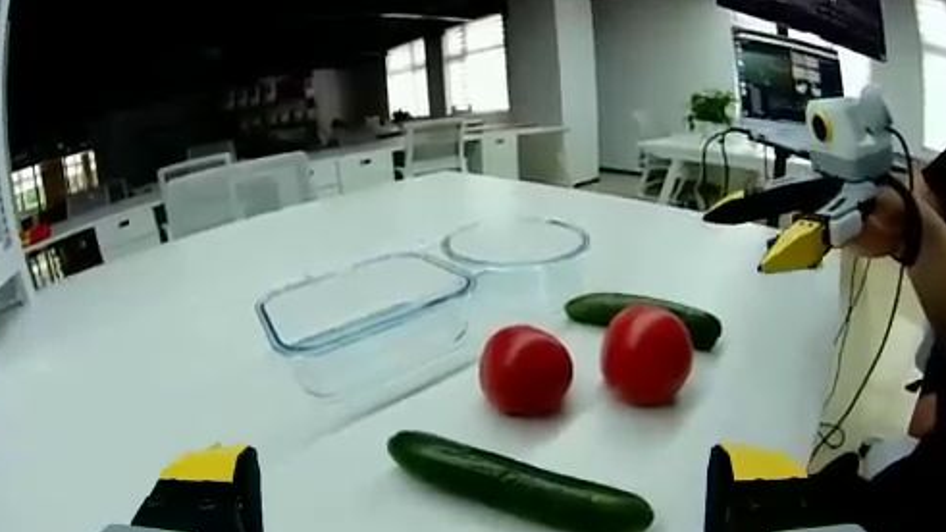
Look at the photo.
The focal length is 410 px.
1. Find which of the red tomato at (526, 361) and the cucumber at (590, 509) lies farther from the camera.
the red tomato
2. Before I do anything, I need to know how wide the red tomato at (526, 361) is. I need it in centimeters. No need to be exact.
~6 cm
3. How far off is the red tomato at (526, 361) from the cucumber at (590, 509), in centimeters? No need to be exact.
~11 cm
